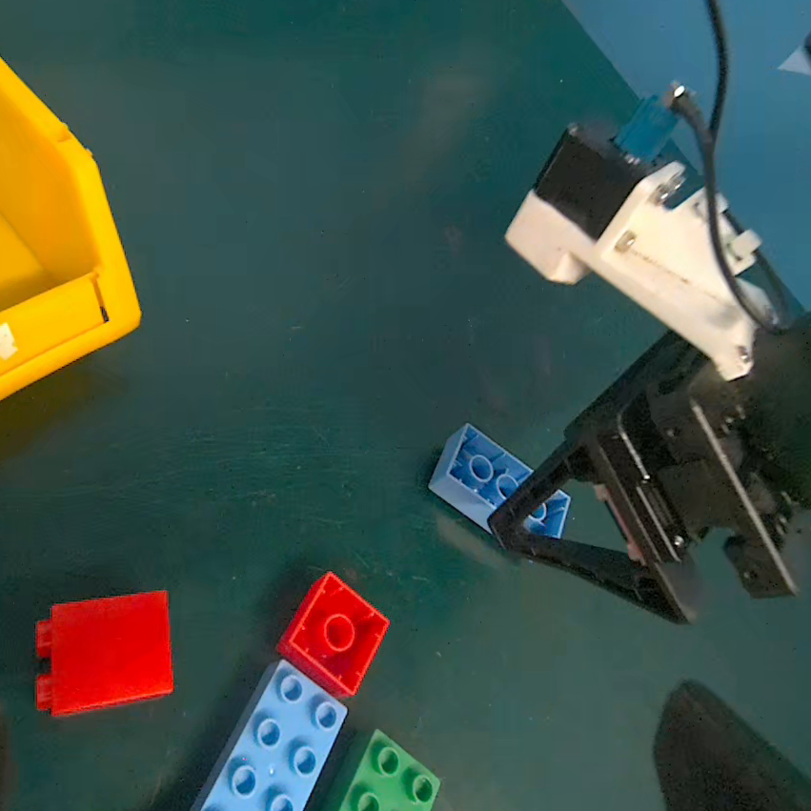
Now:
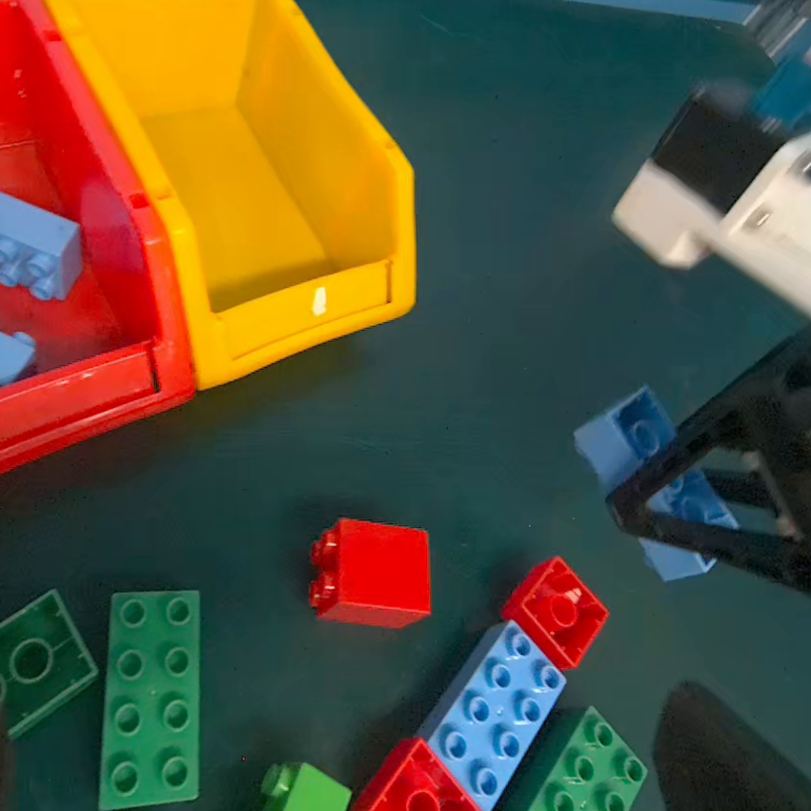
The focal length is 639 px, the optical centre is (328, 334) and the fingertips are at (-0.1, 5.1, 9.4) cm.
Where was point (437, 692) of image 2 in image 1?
[206, 767]
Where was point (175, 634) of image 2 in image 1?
out of view
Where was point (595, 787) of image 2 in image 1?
out of view
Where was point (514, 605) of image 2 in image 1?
[285, 641]
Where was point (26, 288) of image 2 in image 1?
out of view
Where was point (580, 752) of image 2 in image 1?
[365, 788]
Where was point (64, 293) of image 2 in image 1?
out of view
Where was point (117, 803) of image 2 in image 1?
out of view
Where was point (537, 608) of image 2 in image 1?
[309, 639]
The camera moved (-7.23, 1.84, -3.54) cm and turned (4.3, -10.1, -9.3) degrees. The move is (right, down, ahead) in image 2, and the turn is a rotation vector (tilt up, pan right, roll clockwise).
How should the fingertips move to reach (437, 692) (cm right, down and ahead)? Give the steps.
Same point in image 1: (206, 767)
Lens distortion: small
With the camera's turn undone = (206, 767) rotated by (-4.3, 10.1, 9.3) degrees = (243, 810)
Parallax in x = 243 - 437 = -194 px
Pixels from centre = 243 - 328 = -85 px
Depth = (focal length * move right - pixels from centre * move ahead) / parallax = (639 * (-7.23) - (-85) * (-3.54)) / (-194) = (-4619.97 - 300.9) / (-194) = -4920.87 / (-194) = 25.4 cm
Right of the camera: about 4.3 cm
Down from the camera: about 13.2 cm
Offset = (right, down, depth) - fingertips = (4.3, 13.2, 25.4) - (-0.1, 5.1, 9.4) = (4.4, 8.1, 16.0) cm
Is that point where the fingertips would close? no
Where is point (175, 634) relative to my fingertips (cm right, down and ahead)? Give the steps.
Same point in image 1: out of view, so can't triangulate
Depth by eye: about 22.8 cm
Right of the camera: about -5.4 cm
Down from the camera: about 9.9 cm
Offset = (right, down, depth) - fingertips = (-5.4, 9.9, 22.8) - (-0.1, 5.1, 9.4) = (-5.3, 4.8, 13.4) cm
Is that point where the fingertips would close? no
